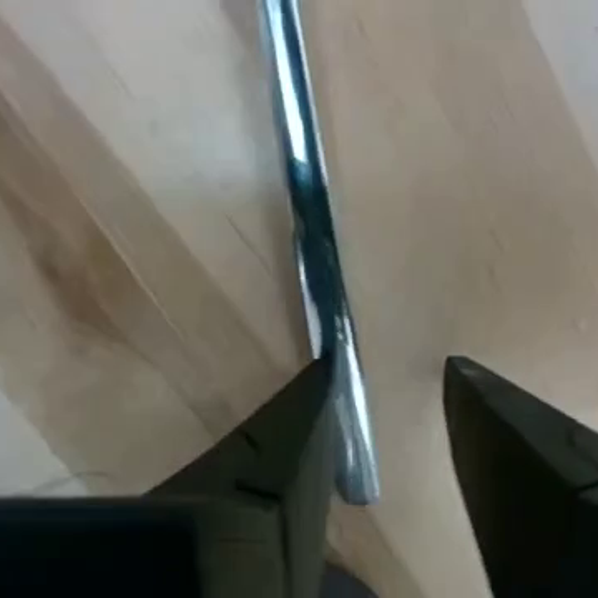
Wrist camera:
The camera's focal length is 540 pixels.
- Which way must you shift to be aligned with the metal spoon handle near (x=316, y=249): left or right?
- To line up with the metal spoon handle near (x=316, y=249), the gripper must shift left.
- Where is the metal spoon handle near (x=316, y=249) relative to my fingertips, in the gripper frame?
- The fingertips will meet the metal spoon handle near (x=316, y=249) after a gripper-frame move of 1.7 cm to the left, 2.7 cm up and 0.6 cm forward.
